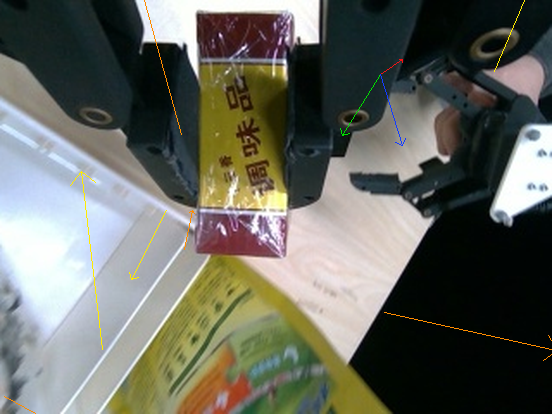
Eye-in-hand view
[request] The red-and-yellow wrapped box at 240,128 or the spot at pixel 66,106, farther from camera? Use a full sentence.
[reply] Of the pair the red-and-yellow wrapped box at 240,128 and the spot at pixel 66,106, the one farther out is the red-and-yellow wrapped box at 240,128.
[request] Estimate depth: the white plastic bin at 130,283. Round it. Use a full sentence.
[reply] Relative to the camera, the white plastic bin at 130,283 sits at a depth of 23 cm.
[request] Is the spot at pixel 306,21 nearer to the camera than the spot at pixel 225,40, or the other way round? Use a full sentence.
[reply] In this photo, of the spot at pixel 225,40 and the spot at pixel 306,21, the one closer to the camera is the spot at pixel 225,40.
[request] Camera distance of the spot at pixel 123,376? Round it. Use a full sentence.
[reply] The spot at pixel 123,376 lies at roughly 22 cm from the camera.
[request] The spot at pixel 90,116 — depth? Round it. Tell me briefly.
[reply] The spot at pixel 90,116 sits 7 cm from the camera.
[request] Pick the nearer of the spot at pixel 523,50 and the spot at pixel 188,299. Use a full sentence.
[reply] Between the spot at pixel 523,50 and the spot at pixel 188,299, the one closer to the camera is the spot at pixel 523,50.
